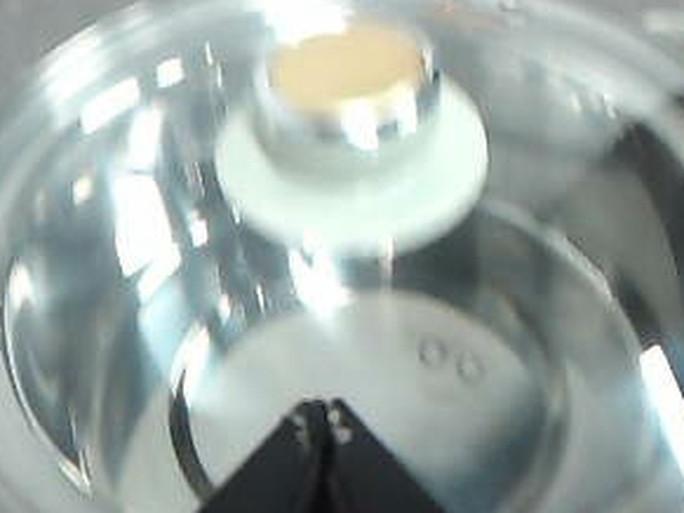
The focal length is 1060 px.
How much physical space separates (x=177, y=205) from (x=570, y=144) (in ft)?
0.448

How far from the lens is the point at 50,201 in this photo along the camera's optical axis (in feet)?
1.108

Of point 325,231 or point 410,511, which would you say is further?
point 325,231

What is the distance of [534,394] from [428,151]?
161 mm

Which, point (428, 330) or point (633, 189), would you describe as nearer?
point (633, 189)

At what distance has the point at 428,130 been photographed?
25.7 centimetres

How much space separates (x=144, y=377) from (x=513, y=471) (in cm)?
13.3

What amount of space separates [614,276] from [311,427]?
25.3cm

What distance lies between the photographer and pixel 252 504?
4.01 inches

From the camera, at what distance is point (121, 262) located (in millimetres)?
358

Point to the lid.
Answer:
(365,267)

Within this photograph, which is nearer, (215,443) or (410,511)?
(410,511)

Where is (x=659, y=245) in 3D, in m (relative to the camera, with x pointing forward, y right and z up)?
(0.335, 0.099, 0.003)

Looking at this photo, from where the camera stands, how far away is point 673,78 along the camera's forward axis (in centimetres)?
33.1

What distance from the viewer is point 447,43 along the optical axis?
35.0cm

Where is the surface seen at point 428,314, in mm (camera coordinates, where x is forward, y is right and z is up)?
(414, 34, -22)

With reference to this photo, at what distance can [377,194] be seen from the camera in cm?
25.6

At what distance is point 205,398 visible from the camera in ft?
1.237
